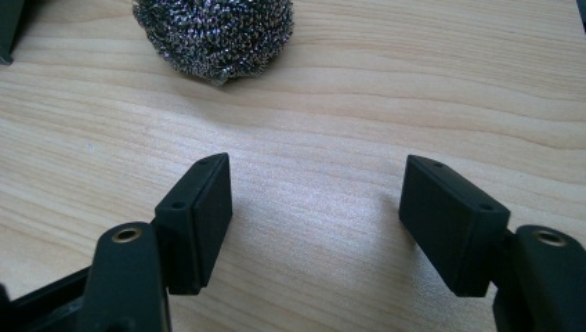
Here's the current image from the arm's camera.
Estimate how far from the lens the spot at (322, 166) is. In millimetres, please. -> 119
Who's closer to the camera, the spot at (44, 18) or the spot at (178, 176)? -> spot at (178, 176)
Need depth of the spot at (373, 267) from the camera. In millimetres, please. -> 101
How far off is the spot at (278, 100) from whoever took this picture, in millimetres? -> 134
Checking: how far is the spot at (42, 187) from my camera right now, in millimetres? -> 113
Measure the straight-line distance from the spot at (114, 161) to the spot at (278, 100). In millimetres, please. -> 72
